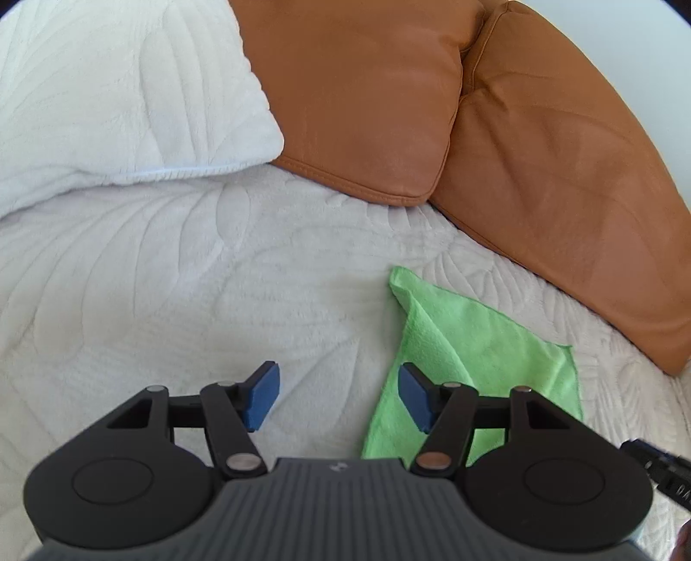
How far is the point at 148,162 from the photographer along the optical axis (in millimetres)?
193

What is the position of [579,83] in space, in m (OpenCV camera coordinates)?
(0.360, -0.314, 0.308)

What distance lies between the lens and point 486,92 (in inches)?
13.58

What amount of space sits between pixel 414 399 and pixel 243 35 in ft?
1.287

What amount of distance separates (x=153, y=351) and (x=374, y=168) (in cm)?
26.8

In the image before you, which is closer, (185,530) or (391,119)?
(185,530)

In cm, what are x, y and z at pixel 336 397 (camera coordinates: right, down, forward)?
(-0.3, 6.1, 17.9)

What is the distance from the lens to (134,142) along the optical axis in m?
0.176

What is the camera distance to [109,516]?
0.115ft

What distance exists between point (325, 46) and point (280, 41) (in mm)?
51

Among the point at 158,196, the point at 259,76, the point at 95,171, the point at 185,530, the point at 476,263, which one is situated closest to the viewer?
the point at 185,530

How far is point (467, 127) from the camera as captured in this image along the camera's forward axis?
0.361 m

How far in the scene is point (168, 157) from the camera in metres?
0.201

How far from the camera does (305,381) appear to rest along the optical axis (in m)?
0.179

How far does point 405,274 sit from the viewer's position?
0.275 metres

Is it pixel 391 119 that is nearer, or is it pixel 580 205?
pixel 391 119

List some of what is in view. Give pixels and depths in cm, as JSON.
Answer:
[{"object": "white quilted pillow", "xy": [112, 99], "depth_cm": 14.8}]

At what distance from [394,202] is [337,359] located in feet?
0.681
